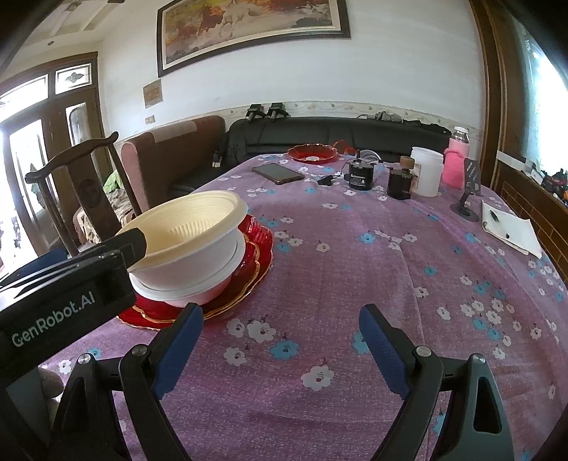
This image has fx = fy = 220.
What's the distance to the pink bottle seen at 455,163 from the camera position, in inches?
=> ~17.1 in.
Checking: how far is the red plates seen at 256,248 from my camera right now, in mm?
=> ~252 mm.
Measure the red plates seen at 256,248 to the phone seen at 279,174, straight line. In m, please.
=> ~0.347 m.
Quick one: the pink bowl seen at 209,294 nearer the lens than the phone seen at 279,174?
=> Yes.
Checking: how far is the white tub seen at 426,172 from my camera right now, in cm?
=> ~39.3 cm.
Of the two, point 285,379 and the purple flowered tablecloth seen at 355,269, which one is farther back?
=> The purple flowered tablecloth seen at 355,269.
